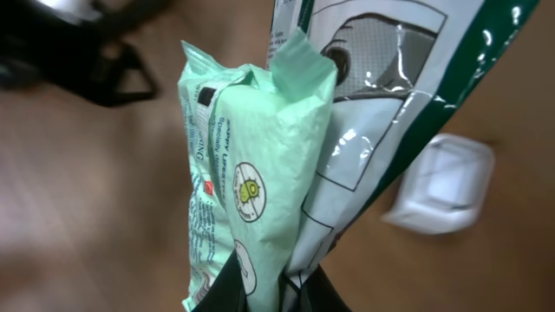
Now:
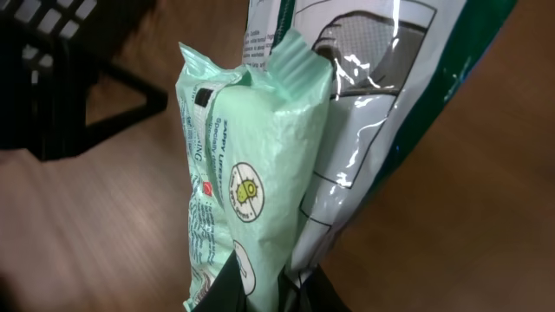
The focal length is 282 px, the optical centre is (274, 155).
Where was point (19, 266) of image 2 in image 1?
out of view
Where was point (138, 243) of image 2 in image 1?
[89, 200]
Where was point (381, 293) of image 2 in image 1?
hidden
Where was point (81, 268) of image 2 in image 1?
[21, 217]
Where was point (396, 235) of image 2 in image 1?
hidden
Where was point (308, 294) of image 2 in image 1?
on the gripper
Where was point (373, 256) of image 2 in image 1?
hidden
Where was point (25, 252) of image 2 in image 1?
out of view
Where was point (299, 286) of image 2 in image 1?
on the gripper
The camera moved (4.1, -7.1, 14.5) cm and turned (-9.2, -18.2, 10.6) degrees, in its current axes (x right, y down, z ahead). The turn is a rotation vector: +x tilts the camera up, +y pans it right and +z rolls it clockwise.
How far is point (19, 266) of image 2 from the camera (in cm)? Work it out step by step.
Same point in image 1: out of view, so can't triangulate
Estimated depth ≈ 36.8 cm
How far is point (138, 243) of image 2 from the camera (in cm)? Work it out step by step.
Same point in image 1: (89, 200)
Lens distortion: small
With the camera's turn undone = (89, 200) rotated by (9.2, 18.2, -10.6) degrees = (205, 172)
Disparity in y = 172 − 243 = -71 px
Pixels from centre = 172 − 155 = 17 px
Depth = (focal length × move down − pixels from centre × move ahead) / disparity = (282 × (-7.1) − 17 × 14.5) / (-71) = (-2002.2 − 246.5) / (-71) = -2248.7 / (-71) = 31.7 cm
